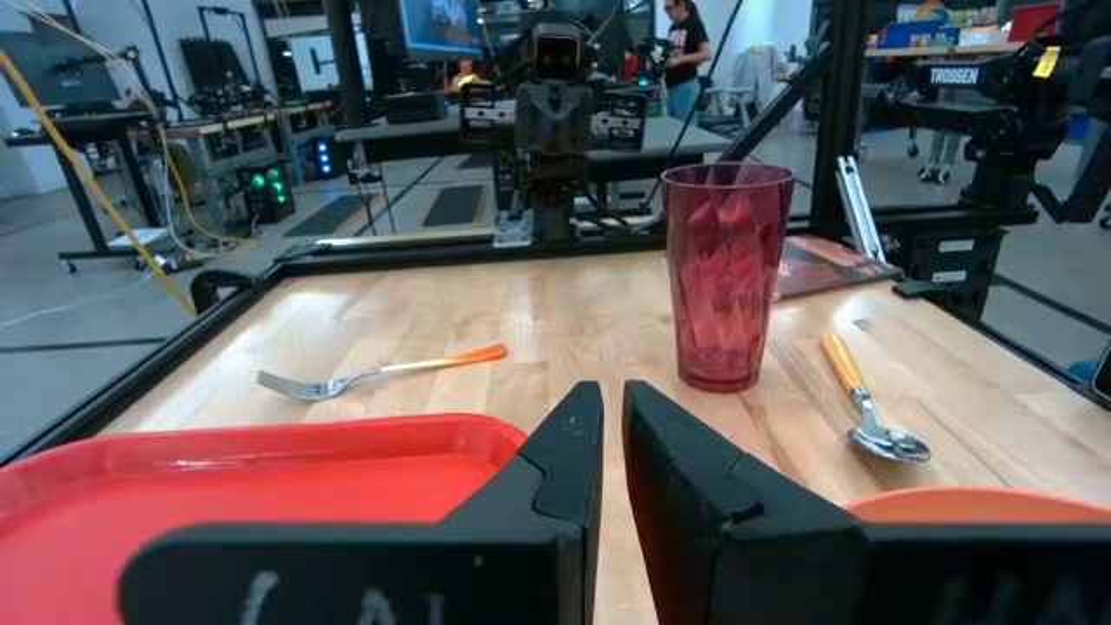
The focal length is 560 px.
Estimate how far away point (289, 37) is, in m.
5.829
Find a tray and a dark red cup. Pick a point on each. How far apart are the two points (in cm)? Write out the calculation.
Tray: at (113, 488), depth ≈ 37.7 cm
Dark red cup: at (726, 198), depth ≈ 36.8 cm
Gap across the image ≈ 45.5 cm
Depth gap = 37.7 - 36.8 = 0.9 cm
Total distance = √(gap across the image² + depth gap²) = √(45.5² + 0.9²) = 45.5 cm
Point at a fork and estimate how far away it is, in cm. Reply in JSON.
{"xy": [309, 391], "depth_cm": 47.2}
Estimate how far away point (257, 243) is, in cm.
469.1
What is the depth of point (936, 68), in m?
0.827
